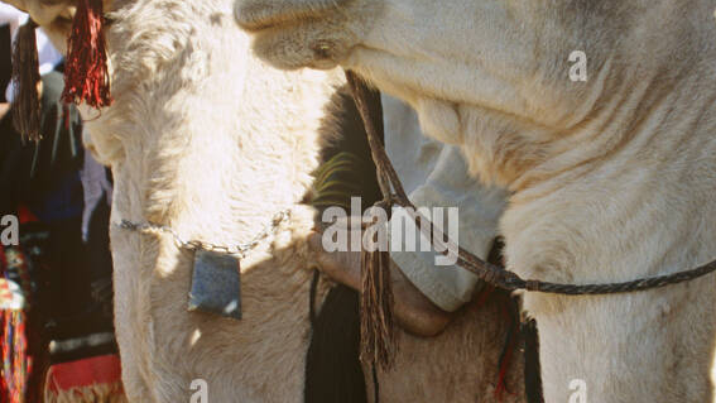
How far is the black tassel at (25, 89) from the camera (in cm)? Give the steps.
Endpoints: (26, 20), (26, 142)
Physical size ≈ 36.0 cm
Size in pixels = 142 − 20 = 122 px
Focal length ≈ 1330 px
Distance from the camera = focal length × physical size ÷ size in pixels = 1330 × 36.0 ÷ 122 = 392.5 cm
